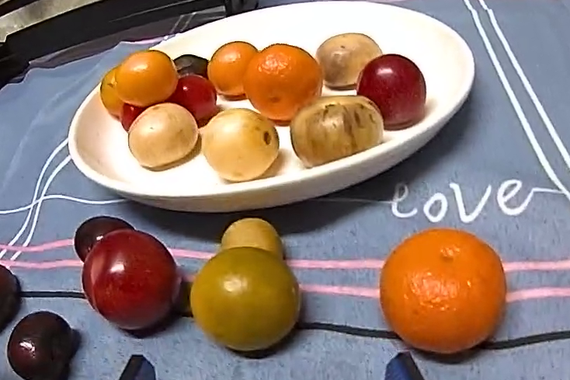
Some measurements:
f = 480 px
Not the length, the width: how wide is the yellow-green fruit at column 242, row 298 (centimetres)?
3.8 cm, roughly.
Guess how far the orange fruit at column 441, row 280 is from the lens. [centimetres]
That's 14.4 cm.
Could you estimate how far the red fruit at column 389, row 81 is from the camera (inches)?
Approximately 9.2 in.
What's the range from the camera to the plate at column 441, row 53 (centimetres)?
Somewhere near 27.5 cm.
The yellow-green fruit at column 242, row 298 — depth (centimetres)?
I'd say 16.1 cm.
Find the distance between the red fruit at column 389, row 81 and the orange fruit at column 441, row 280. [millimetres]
roughly 132 mm
